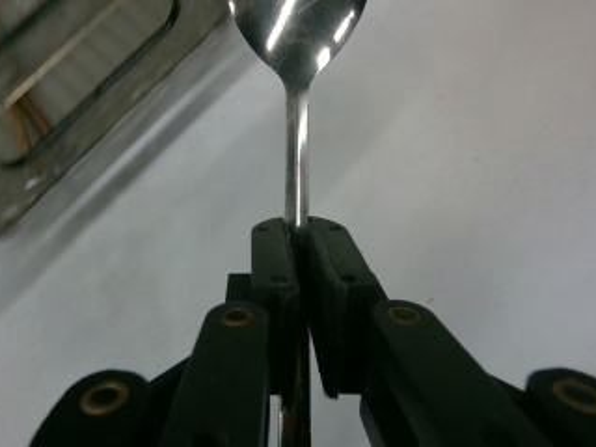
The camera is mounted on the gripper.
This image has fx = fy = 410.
Could you tell me how far apart point (464,75) and point (149,30) really are?
Options: 0.149 metres | 0.083 metres
0.149 metres
Is point (464,75) farther from the camera than point (10,190), or is it the other way around?
Options: point (464,75) | point (10,190)
point (464,75)
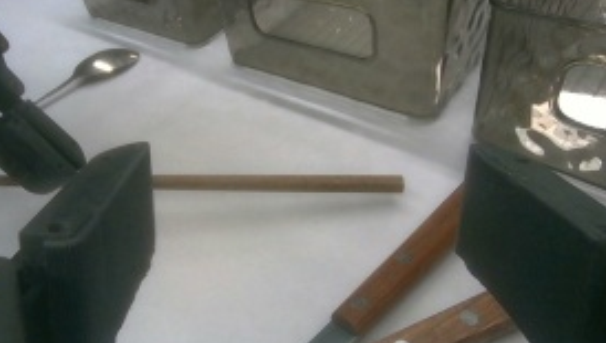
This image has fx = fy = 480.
Could you tell me how far apart point (56,32) and point (593,324) really are?
Options: 0.689 metres | 0.443 metres
0.443 metres
Is point (60,87) farther from the camera than point (56,32), or is it the other way around?
Options: point (60,87) | point (56,32)
point (56,32)
